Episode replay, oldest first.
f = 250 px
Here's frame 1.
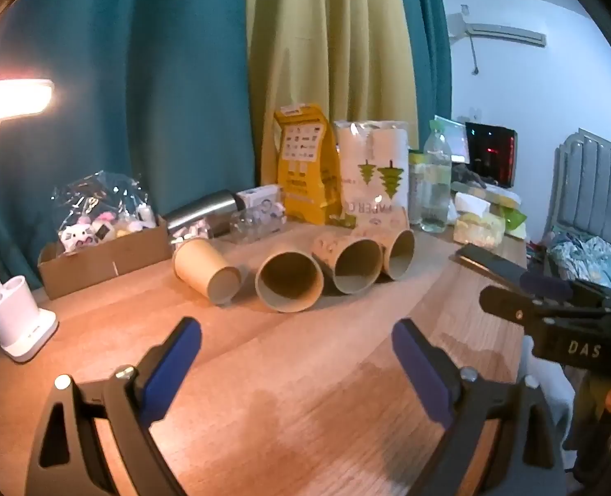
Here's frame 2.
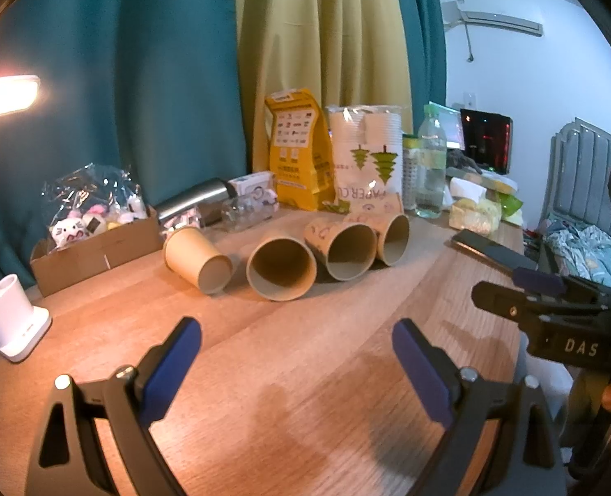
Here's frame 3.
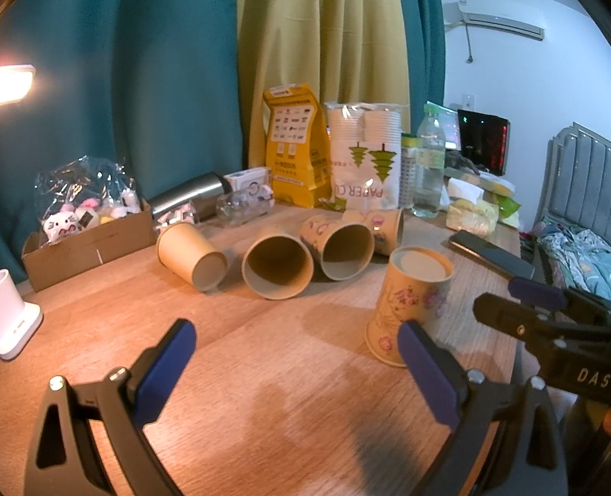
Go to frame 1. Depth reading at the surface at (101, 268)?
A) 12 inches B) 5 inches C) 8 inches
A

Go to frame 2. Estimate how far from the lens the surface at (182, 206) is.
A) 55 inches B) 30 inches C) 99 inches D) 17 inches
D

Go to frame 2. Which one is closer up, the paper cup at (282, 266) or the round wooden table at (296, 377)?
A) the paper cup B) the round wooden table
B

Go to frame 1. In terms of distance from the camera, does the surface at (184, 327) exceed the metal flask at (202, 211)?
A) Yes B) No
B

